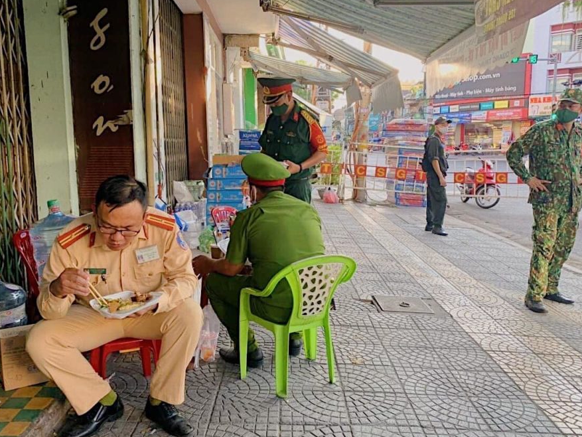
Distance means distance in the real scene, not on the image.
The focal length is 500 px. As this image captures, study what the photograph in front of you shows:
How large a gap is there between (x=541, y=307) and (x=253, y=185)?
3.05 meters

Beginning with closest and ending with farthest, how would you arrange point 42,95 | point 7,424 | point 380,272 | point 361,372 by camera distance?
1. point 7,424
2. point 361,372
3. point 42,95
4. point 380,272

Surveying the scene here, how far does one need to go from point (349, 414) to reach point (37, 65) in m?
3.42

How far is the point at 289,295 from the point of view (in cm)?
271

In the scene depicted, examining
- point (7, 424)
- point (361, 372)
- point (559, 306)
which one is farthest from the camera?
point (559, 306)

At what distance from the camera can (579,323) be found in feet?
13.9

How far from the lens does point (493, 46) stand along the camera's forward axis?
15.1 feet

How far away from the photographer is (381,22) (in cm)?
691

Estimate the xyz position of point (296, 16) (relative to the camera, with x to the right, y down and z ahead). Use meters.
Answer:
(0.09, -3.02, 7.57)

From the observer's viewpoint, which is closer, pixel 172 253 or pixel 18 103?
pixel 172 253

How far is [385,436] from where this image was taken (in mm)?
2466

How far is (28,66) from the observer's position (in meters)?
3.83

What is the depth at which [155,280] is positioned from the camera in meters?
2.60

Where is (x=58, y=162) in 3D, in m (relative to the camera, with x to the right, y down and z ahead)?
(-1.87, -0.45, 3.98)

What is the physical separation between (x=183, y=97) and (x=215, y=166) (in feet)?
7.46

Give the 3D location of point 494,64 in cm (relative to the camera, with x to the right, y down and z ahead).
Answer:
(187, -142, 468)

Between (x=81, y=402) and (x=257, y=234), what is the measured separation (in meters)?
1.20

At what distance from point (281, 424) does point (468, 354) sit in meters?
1.60

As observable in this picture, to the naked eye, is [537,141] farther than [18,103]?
Yes

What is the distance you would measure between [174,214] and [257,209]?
161 centimetres

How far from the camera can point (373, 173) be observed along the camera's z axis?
1277 centimetres

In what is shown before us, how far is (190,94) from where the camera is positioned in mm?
7475

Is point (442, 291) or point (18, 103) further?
point (442, 291)
